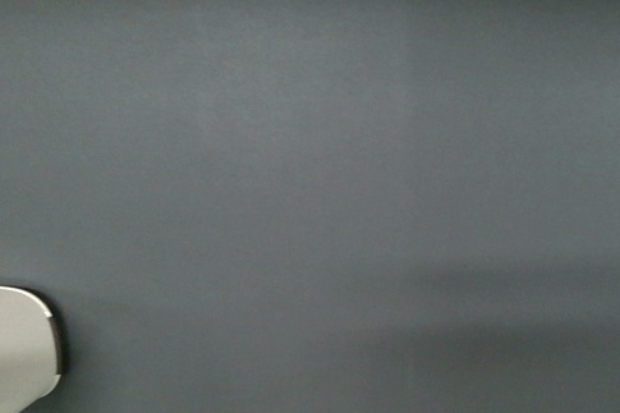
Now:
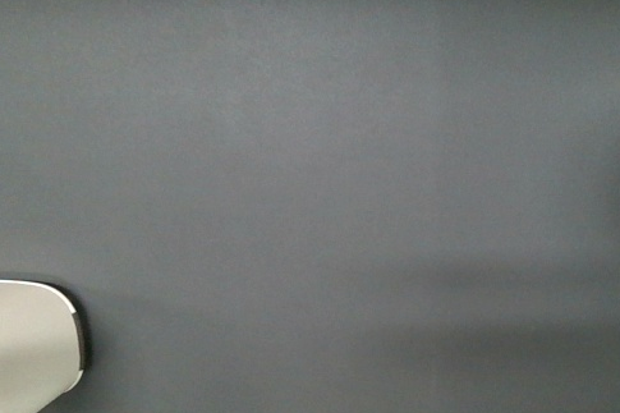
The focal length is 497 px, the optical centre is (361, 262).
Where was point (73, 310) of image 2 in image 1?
[49, 314]
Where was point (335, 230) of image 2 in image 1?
[309, 230]
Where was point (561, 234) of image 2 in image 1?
[532, 230]
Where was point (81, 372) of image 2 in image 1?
[58, 377]
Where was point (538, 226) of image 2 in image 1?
[510, 223]
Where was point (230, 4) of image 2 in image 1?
[200, 7]
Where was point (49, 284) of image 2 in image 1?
[22, 288]
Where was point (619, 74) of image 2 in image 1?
[584, 73]
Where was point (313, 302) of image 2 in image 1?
[289, 302]
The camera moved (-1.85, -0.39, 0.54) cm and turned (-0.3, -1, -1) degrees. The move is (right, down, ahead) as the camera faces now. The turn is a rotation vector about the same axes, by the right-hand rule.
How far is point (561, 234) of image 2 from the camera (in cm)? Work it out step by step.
Match in image 1: (532, 230)
Lens distortion: small
Without the rotation = (532, 230) rotated by (0.3, 1, 1) degrees = (542, 230)
Shift in x = 542 - 561 = -19 px
Pixels from centre = 542 - 361 = 181 px
Depth = (focal length * move right - pixels from centre * move ahead) / shift = (497 * (-1.85) - 181 * 0.54) / (-19) = (-919.45 - 97.74) / (-19) = -1017.19 / (-19) = 53.5 cm
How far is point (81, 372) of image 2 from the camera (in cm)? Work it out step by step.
Match in image 1: (58, 377)
Lens distortion: small
Without the rotation = (58, 377) rotated by (0.3, 1, 1) degrees = (68, 368)
Shift in x = 68 - 81 = -13 px
Pixels from centre = 68 - 361 = -293 px
Depth = (focal length * move right - pixels from centre * move ahead) / shift = (497 * (-1.85) - (-293) * 0.54) / (-13) = (-919.45 - (-158.22)) / (-13) = -761.23 / (-13) = 58.6 cm
